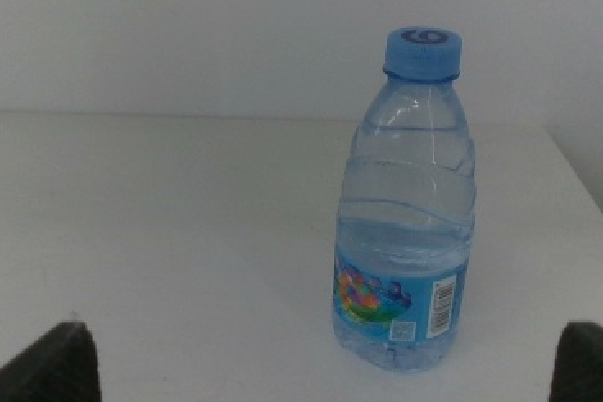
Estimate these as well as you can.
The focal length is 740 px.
Q1. Give me the side offset to the bottle, measured from the fingertips.
A1. 1.8 inches right

Q2. 4 inches forward along the gripper axis — would that still leave it short of the bottle? Reply YES or NO.
A2. YES

